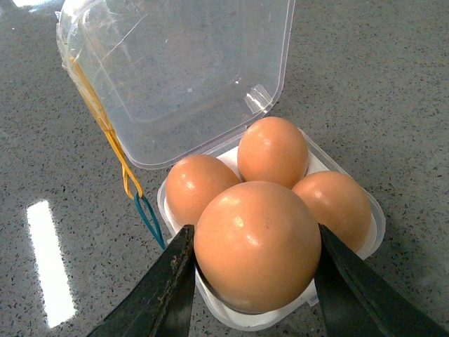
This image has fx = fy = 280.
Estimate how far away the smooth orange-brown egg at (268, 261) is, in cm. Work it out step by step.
Real span ≈ 3.7 cm
Opposite edges: (222, 193), (293, 299)
Span in the image = √((293 − 222)² + (299 − 193)²) = 128 px
Distance = focal length × real span / span in the image = 280 × 3.7 / 128 = 8.1 cm
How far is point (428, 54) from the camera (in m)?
0.262
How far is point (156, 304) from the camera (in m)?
0.063
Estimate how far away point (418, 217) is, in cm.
17.3
